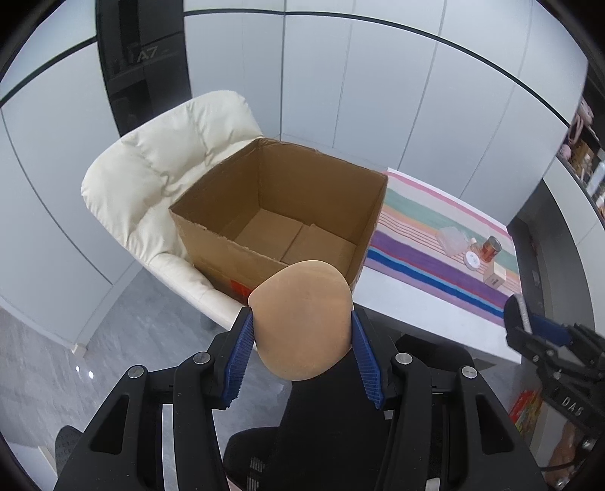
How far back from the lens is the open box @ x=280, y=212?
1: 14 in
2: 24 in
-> 2
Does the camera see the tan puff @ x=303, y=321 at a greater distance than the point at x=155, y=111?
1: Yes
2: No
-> 2
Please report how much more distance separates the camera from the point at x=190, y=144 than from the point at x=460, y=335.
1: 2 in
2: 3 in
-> 2
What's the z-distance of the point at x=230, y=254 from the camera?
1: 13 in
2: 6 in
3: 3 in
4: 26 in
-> 1
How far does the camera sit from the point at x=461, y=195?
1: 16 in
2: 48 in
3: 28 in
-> 2
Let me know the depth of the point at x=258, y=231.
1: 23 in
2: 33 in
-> 1
